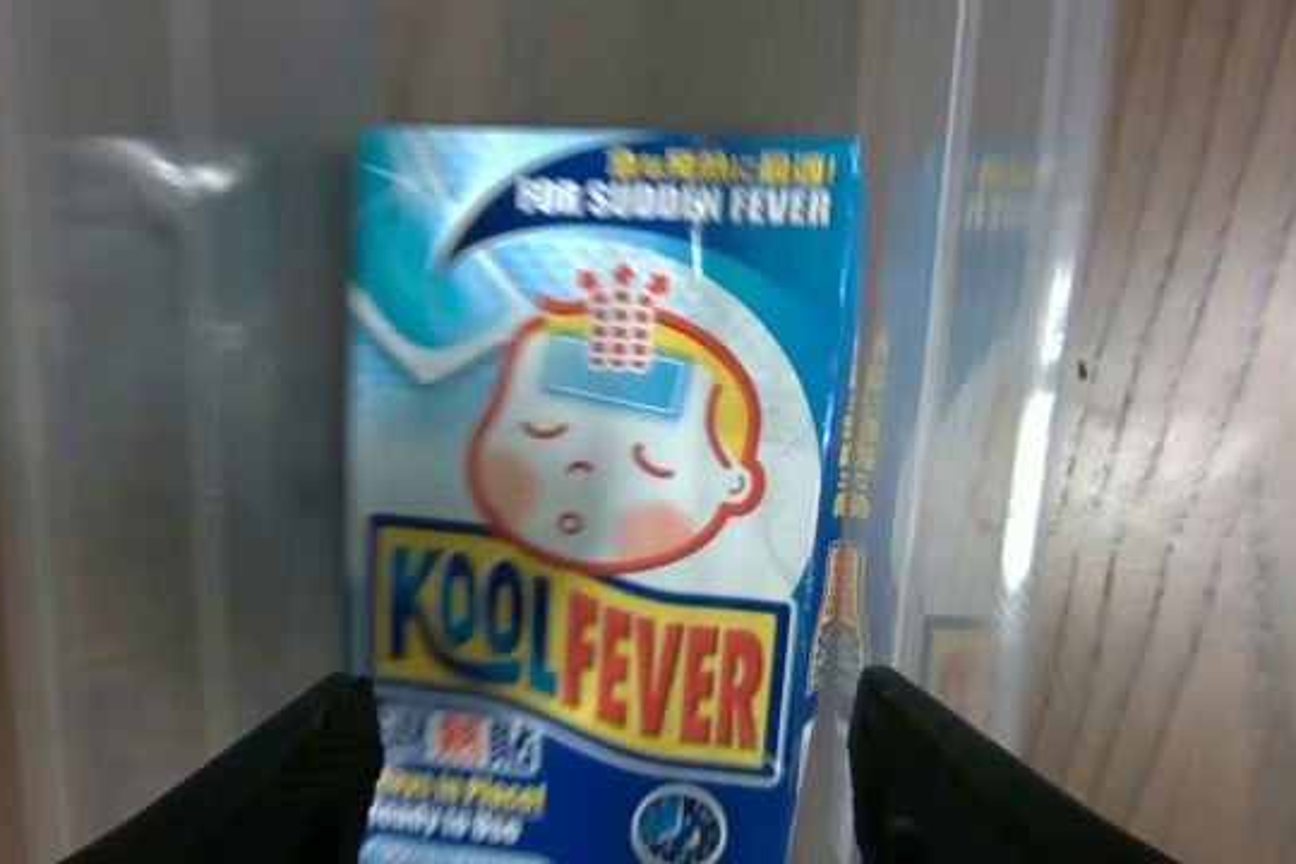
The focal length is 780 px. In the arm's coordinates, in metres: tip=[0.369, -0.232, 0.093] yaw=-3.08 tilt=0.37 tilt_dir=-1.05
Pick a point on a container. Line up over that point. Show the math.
Container: pixel (169, 116)
Spot straight below the gripper: (644, 558)
Gap right in the image ~ -0.128 m
Gap up in the image ~ 0.100 m
Image right, in the arm's axes = (cos(yaw), sin(yaw)) = (cos(-3.08), sin(-3.08)) = (-0.998, -0.062)
Image up, in the arm's axes = (-sin(yaw), cos(yaw)) = (0.062, -0.998)
Move = gap right * image right + gap up * image up = -0.128 * (-0.998, -0.062) + 0.100 * (0.062, -0.998) = (0.134, -0.092) m
Target = tip + move = (0.369, -0.232) + (0.134, -0.092) = (0.503, -0.324) m
Distance to move = sqrt(0.134**2 + (-0.092)**2) = 0.163 m
Lined up before moving (within 0.02 m)? 0.163 >= 0.02, so no
